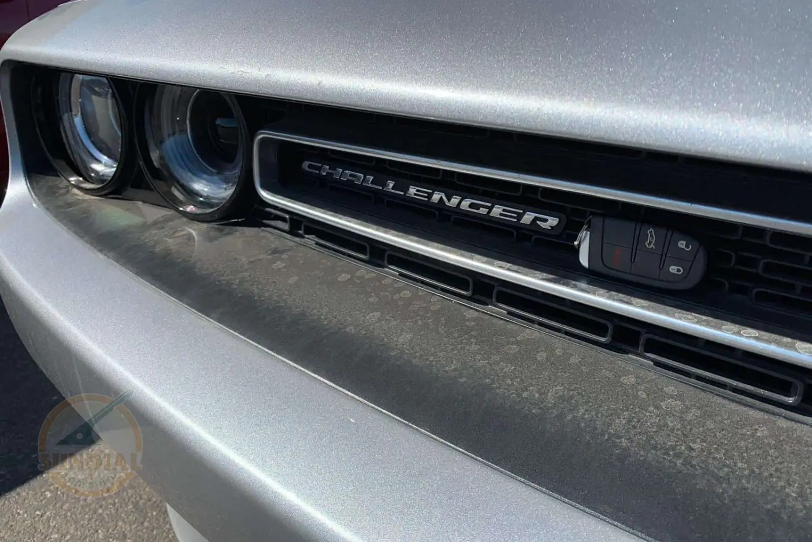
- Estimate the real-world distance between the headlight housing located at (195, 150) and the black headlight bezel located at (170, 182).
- About 41 millimeters.
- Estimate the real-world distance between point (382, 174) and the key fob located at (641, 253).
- About 240 millimeters.
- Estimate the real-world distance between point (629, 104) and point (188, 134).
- About 500 millimeters.
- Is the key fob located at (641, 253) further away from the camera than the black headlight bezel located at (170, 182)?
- No.
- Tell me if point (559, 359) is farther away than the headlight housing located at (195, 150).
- No.
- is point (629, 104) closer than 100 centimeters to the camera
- Yes.
